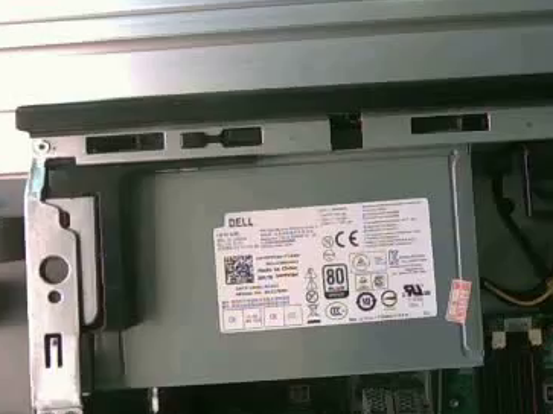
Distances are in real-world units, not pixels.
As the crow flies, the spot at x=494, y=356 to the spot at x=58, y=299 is 24.1 centimeters.
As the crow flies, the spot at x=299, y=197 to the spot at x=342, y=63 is 18.3 centimeters.
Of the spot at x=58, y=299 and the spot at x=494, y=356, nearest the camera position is the spot at x=58, y=299.
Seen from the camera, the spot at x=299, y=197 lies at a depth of 21.6 centimeters.
